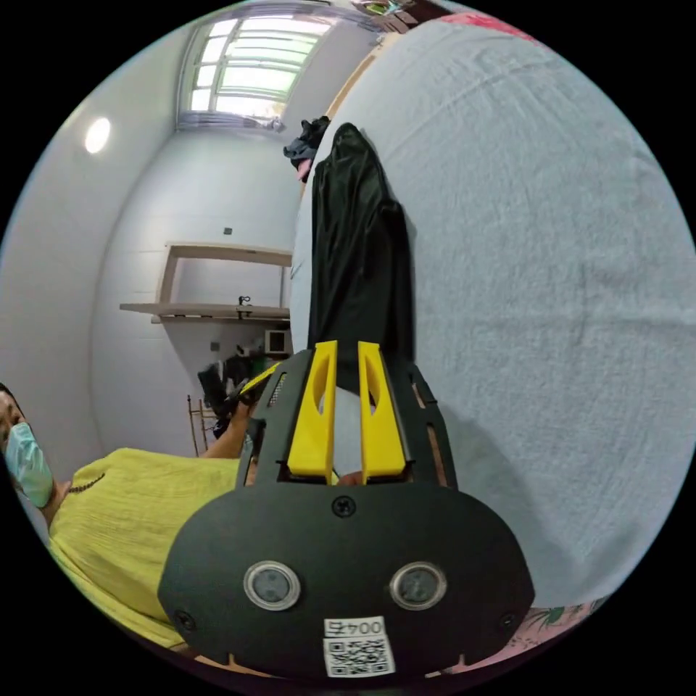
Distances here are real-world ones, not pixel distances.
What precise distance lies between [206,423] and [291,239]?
3.05 meters

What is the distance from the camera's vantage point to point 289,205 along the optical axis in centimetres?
283.3

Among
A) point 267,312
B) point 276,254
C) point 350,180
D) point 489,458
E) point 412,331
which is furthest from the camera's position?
point 276,254

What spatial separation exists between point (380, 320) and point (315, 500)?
293mm

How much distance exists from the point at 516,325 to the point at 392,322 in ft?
0.57

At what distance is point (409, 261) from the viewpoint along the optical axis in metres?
0.27

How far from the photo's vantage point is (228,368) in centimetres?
211.5

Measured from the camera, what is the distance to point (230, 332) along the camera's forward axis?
2557 millimetres

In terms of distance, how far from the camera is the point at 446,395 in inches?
8.62

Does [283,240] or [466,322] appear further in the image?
[283,240]

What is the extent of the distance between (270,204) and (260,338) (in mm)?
2264

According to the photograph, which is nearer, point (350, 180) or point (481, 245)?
point (481, 245)

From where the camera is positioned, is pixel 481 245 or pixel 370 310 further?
pixel 370 310

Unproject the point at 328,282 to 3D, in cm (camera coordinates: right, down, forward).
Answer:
(-5.6, -18.4, 50.4)

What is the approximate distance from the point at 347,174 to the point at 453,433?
1.858 feet

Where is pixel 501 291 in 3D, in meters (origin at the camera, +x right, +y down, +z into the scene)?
(0.146, -0.060, 0.159)

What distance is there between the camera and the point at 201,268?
8.400 ft

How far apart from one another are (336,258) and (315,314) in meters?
0.18

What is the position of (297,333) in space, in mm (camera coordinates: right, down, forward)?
(-219, -81, 818)

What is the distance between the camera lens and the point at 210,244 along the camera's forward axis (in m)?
2.25

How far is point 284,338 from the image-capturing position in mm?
2525

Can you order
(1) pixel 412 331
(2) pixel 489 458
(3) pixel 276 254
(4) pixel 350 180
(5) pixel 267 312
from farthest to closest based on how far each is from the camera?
(3) pixel 276 254, (5) pixel 267 312, (4) pixel 350 180, (1) pixel 412 331, (2) pixel 489 458

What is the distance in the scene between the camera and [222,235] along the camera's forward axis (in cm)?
240.3
